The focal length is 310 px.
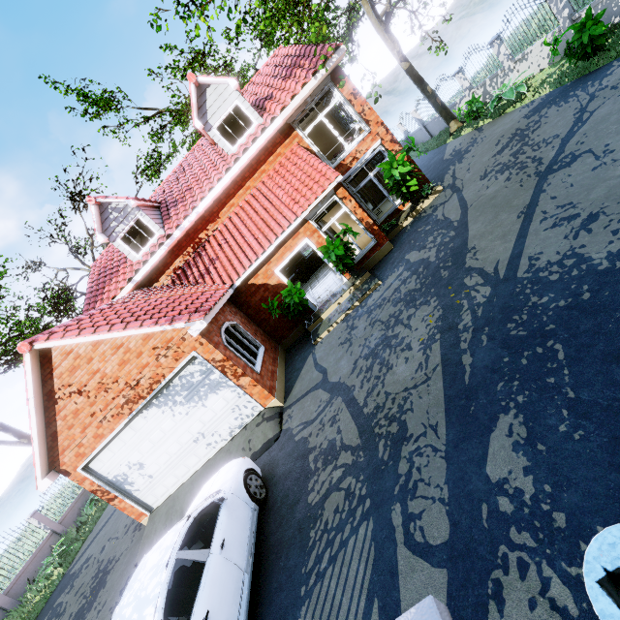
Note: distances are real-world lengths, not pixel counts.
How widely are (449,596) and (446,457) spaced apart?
1.38 metres

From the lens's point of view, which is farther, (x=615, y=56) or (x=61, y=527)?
(x=61, y=527)

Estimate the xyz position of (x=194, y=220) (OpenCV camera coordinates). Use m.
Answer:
(-4.70, -3.64, 12.59)

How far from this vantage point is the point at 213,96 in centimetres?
1177

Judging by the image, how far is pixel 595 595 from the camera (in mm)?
1648

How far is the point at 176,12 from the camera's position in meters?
8.93

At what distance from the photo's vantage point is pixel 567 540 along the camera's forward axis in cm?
260

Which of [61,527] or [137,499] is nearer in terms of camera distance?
[137,499]

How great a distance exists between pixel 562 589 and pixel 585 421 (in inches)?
58.8

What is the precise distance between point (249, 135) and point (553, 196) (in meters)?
10.3

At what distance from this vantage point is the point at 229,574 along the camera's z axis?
444 centimetres

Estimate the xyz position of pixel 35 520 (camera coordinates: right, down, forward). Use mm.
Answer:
(-14217, 10907, 16047)

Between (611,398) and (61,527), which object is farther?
(61,527)

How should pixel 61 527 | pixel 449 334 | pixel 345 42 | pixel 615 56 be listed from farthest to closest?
pixel 345 42 > pixel 61 527 > pixel 615 56 > pixel 449 334

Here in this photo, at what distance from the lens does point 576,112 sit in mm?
8336

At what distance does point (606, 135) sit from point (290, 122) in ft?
31.9

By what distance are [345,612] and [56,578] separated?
16.6 metres

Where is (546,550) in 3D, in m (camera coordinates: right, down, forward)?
(2.02, 2.06, 2.65)

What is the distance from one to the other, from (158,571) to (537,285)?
6.96 m

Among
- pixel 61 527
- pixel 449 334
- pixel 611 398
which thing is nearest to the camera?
pixel 611 398

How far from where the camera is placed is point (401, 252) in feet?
35.2

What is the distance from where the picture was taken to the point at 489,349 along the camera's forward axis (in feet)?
15.4

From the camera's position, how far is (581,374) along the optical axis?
3.46 m
